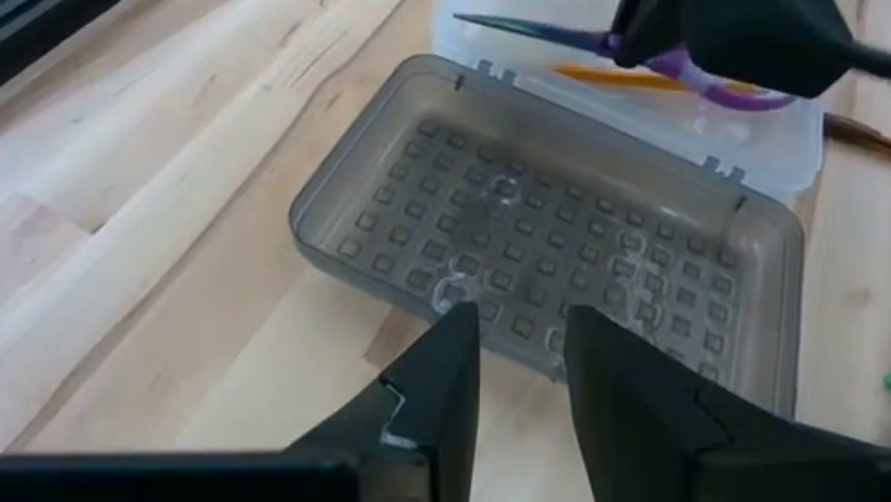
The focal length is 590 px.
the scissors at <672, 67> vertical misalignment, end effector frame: up: 26 millimeters
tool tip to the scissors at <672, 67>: 278 millimeters
